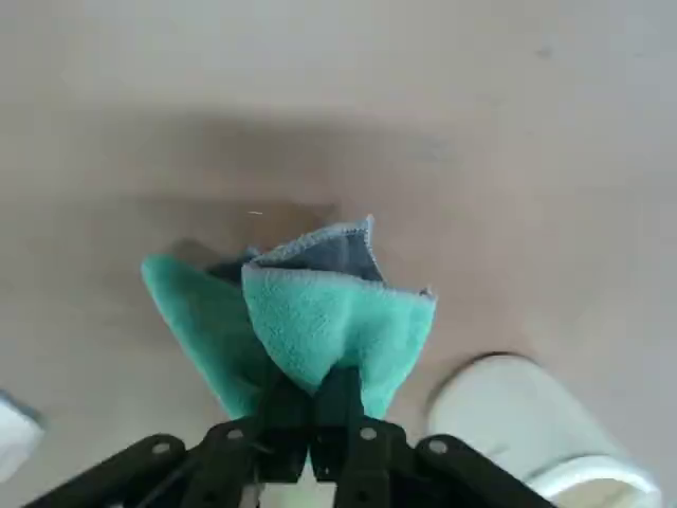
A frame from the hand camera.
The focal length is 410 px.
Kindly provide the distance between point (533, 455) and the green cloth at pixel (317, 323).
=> About 250 mm.
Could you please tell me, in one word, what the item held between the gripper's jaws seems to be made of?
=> Fabric
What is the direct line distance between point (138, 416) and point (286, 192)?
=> About 238 mm.
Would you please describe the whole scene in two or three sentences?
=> A black gripper is holding a folded, two-tone cloth, teal green on one side and dark grey-blue on the other, above a plain, light beige surface. A white, rounded object with an open rim lies at the lower right, and part of another whitish object shows at the left edge. The picture is slightly blurry, and a soft shadow falls on the surface beyond the cloth.
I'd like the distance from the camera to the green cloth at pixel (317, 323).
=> About 132 mm.
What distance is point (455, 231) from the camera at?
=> About 322 mm.
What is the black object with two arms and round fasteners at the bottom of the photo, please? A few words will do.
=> A robotic or hand-held gripper
